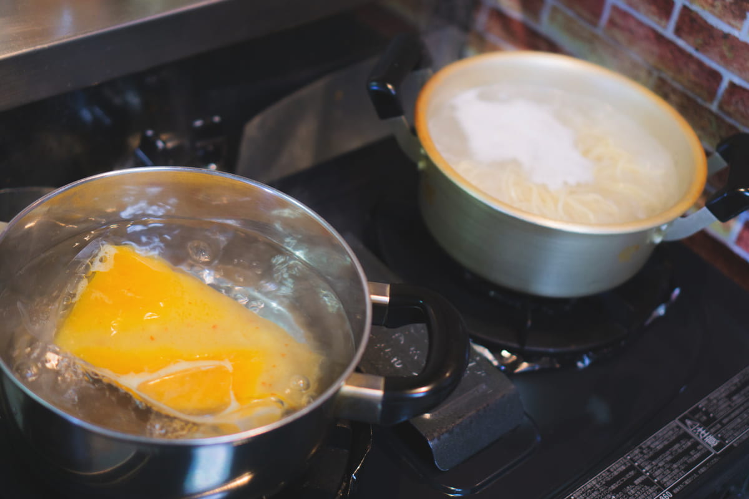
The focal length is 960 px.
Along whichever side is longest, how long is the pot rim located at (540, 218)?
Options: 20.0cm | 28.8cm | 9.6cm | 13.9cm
20.0cm
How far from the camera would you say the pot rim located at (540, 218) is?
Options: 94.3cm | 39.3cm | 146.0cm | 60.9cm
60.9cm
